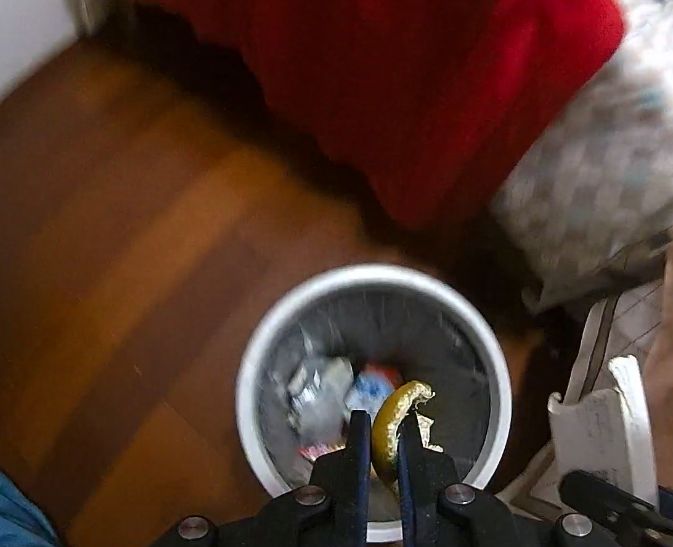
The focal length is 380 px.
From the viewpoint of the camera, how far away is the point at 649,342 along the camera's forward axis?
0.324 metres

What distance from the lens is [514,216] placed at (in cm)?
46.6

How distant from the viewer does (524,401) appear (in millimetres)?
574

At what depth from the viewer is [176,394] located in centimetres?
52.9

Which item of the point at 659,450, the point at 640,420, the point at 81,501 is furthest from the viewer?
the point at 81,501

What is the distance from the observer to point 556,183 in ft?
1.289

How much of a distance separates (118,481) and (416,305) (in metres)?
0.526

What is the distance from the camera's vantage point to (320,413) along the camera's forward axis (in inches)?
17.70

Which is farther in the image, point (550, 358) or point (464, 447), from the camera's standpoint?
point (550, 358)

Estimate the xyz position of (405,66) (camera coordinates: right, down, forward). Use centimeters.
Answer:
(7.7, -25.9, 41.4)

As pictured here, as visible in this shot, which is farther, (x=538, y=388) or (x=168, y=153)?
(x=168, y=153)

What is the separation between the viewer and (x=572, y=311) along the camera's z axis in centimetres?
61.4

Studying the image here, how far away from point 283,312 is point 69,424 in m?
0.488

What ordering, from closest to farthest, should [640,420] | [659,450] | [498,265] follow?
[640,420] → [659,450] → [498,265]

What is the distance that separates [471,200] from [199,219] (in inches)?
18.10

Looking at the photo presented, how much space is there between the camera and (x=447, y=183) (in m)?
0.492

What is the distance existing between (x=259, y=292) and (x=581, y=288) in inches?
20.47

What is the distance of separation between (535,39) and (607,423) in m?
0.367

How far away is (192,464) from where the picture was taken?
0.488 m

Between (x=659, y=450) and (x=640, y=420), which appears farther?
(x=659, y=450)

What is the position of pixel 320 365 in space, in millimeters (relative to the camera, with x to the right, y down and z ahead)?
(-21, 114, 466)

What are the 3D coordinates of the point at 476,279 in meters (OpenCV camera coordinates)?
(0.255, 0.008, 0.658)

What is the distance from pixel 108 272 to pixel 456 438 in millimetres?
616
